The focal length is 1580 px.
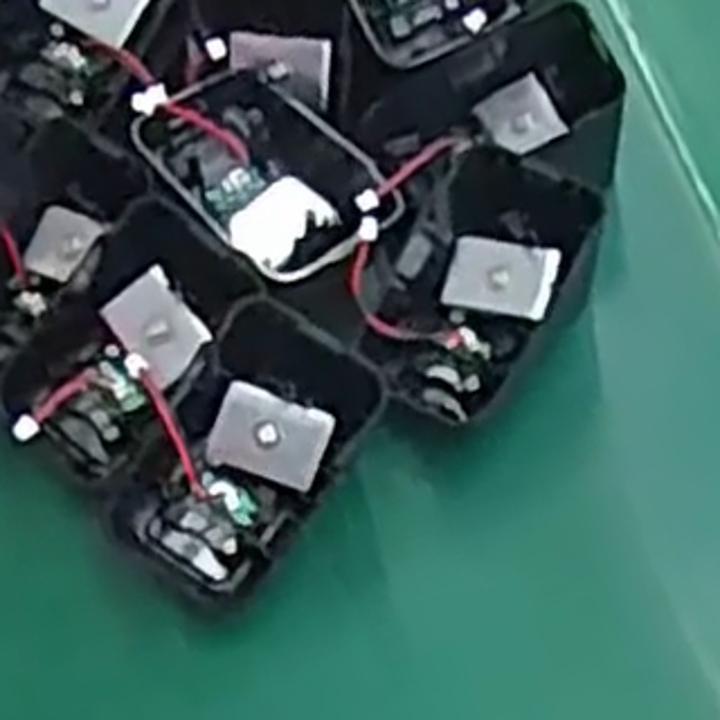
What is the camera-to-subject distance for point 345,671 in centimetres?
37.8

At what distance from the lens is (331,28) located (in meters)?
0.429

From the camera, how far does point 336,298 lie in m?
0.400

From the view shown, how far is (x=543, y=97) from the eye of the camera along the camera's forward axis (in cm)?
45.6

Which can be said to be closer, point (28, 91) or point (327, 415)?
point (327, 415)

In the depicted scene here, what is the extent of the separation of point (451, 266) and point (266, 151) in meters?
0.064

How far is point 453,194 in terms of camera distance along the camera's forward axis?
41.0 centimetres

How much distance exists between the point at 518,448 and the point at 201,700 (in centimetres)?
10.0

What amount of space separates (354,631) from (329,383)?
60 mm

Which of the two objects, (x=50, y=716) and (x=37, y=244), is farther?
(x=37, y=244)

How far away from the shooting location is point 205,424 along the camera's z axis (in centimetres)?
39.0

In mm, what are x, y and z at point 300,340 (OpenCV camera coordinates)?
(-14, -4, 380)

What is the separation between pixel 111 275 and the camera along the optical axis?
41.1 cm

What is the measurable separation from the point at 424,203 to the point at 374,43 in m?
0.056

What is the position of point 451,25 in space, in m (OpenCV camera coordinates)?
(0.026, -0.093, 0.452)

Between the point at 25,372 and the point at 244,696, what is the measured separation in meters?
0.103

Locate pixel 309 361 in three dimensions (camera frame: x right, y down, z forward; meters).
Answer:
(-0.012, 0.000, 0.382)

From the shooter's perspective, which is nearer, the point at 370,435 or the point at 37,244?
the point at 370,435

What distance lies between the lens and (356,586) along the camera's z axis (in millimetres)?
383

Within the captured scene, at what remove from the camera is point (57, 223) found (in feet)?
1.432

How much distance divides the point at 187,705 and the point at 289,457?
64 millimetres
